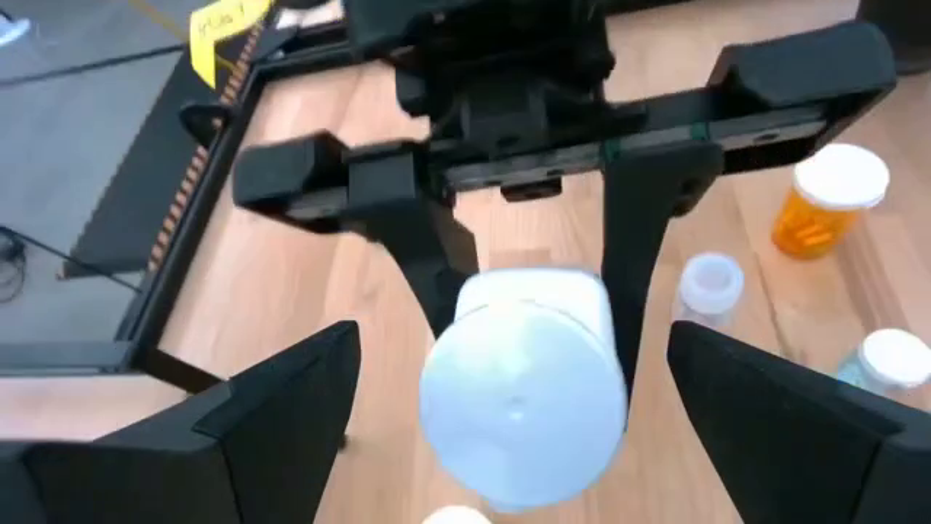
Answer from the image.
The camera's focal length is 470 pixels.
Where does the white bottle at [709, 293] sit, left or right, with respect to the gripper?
From the hand's current position, the white bottle at [709, 293] is to the right.

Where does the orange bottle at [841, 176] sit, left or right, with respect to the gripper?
From the hand's current position, the orange bottle at [841, 176] is to the right.

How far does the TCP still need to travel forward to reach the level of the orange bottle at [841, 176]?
The forward distance from the fingertips along the approach axis to the orange bottle at [841, 176] is 0.173 metres.

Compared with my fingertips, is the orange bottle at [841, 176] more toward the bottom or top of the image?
The orange bottle at [841, 176] is closer to the top edge than the fingertips.

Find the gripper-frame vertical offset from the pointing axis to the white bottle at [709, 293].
The up/down move of the end effector in its own frame that lines it up with the white bottle at [709, 293] is 0.048 metres down.

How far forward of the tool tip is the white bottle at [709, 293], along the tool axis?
In the gripper's forward direction, the gap from the tips to the white bottle at [709, 293] measures 0.145 metres.

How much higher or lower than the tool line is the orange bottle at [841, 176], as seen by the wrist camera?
In the gripper frame, the vertical correction needed to align with the orange bottle at [841, 176] is 0.013 metres up.

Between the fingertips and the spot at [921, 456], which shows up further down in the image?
In the image, the spot at [921, 456] appears further down.

